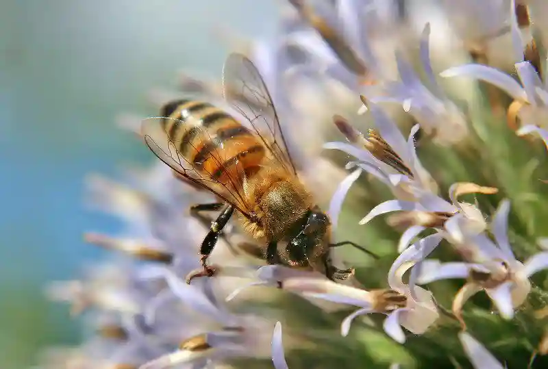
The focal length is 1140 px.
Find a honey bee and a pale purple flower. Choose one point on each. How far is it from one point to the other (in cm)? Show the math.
Honey bee: at (244, 172), depth ≈ 6.5 cm
Pale purple flower: at (376, 303), depth ≈ 5.8 cm
Difference in the image plane ≈ 1.0 cm
Depth difference = 6.5 - 5.8 = 0.7 cm
Straight-line distance = sqrt(difference in the image plane^2 + depth difference^2) = sqrt(1.0^2 + 0.7^2) = 1.2 cm
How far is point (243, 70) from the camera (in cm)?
6.8
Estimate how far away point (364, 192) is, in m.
0.07
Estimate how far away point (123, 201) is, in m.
0.08
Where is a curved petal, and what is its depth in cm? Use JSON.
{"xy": [488, 78], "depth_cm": 5.9}
